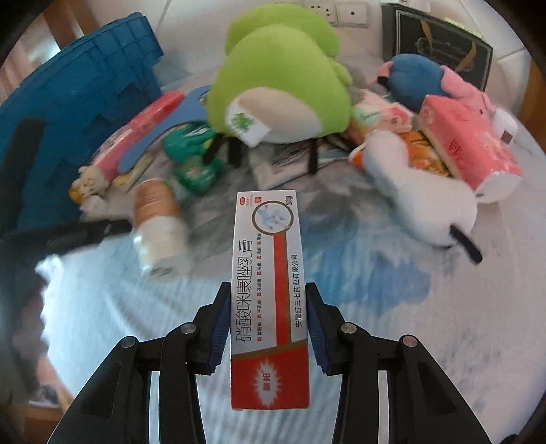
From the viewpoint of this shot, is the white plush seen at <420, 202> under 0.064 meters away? no
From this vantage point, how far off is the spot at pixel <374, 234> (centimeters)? 16.6 centimeters
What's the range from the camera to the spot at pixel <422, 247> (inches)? 5.8 inches
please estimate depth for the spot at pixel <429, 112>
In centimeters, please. 14.7 centimeters
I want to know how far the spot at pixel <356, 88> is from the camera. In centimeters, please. 19.5 centimeters
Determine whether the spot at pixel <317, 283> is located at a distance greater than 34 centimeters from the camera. no
